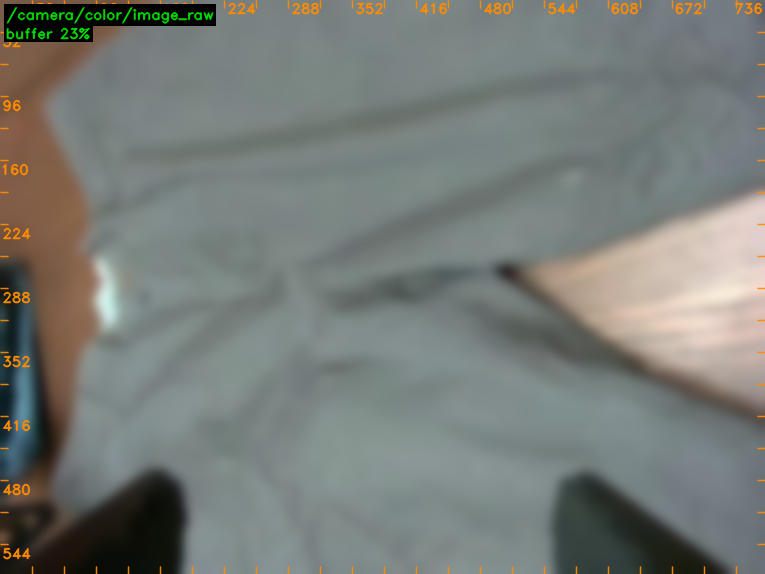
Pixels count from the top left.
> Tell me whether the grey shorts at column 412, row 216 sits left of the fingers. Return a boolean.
false
